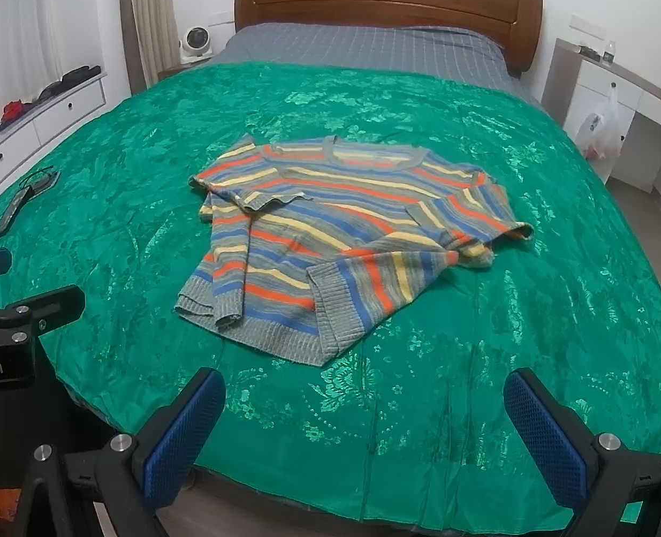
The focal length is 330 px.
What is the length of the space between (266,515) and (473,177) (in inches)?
30.63

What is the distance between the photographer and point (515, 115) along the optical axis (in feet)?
2.36

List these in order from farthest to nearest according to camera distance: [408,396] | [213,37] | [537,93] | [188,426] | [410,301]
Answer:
[213,37]
[537,93]
[410,301]
[408,396]
[188,426]

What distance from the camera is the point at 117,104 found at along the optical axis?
1.85 meters

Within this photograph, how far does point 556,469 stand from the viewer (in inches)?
2.42

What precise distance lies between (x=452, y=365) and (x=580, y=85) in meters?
1.67

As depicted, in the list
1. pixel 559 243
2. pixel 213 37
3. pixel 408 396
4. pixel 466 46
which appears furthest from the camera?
pixel 213 37

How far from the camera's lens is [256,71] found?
1.03 metres

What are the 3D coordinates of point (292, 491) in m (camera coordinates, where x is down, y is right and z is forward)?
(0.174, -0.034, 0.215)

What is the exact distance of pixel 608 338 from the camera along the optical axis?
0.26 metres

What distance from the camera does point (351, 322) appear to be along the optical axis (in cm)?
28.1

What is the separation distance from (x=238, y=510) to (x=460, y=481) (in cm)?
60.0

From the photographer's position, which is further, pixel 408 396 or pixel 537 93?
pixel 537 93

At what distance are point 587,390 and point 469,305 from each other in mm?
153

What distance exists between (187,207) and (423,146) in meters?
0.41

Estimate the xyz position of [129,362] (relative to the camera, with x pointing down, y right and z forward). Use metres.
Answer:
(0.094, -0.209, 0.284)

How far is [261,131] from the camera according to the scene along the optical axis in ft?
1.97

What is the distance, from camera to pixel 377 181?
45.6cm

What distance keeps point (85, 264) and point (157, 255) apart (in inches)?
4.91

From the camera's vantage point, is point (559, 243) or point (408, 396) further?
point (559, 243)

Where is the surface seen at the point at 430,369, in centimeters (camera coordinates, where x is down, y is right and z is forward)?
(8.7, 8.4, 26.2)

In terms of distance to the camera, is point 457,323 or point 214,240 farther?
point 214,240

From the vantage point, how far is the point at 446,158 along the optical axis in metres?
0.52
